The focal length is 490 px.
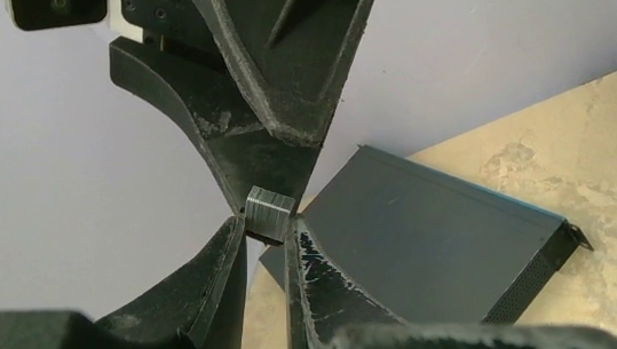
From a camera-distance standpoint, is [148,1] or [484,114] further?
[484,114]

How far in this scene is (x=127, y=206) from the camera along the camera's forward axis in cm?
82.3

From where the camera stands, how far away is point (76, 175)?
0.771 metres

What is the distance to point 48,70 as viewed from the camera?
78.6 centimetres

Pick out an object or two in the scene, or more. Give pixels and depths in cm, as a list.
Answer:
- dark slab (443, 242): 63.8 cm
- staples (268, 213): 14.0 cm

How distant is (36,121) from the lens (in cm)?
74.6

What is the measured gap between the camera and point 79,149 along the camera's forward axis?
788mm

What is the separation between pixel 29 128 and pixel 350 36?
0.733 metres

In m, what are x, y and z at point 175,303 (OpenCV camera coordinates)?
(-0.022, 0.021, 0.083)

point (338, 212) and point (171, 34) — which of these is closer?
point (171, 34)

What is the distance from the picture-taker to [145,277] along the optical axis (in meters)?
0.810

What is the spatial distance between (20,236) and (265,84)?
27.09 inches

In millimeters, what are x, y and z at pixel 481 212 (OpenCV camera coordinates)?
(217, 47, 630)

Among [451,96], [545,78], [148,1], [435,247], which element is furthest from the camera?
[451,96]

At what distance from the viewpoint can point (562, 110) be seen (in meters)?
0.720

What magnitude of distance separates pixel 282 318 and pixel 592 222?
475 millimetres

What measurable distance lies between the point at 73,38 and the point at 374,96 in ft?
1.770

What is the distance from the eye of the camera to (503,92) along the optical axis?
80.0 cm
